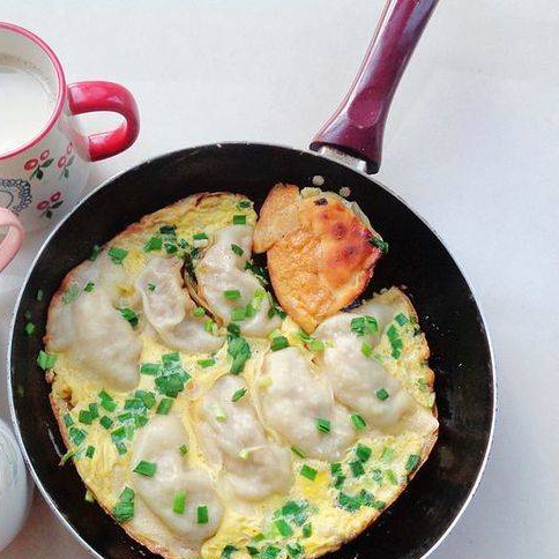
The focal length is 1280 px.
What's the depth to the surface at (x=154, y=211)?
67.4 cm.
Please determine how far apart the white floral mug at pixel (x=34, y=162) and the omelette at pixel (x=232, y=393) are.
15.2 cm.
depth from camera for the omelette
64.5 cm.
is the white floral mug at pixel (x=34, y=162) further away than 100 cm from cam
No.
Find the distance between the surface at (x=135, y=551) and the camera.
63.8 cm.
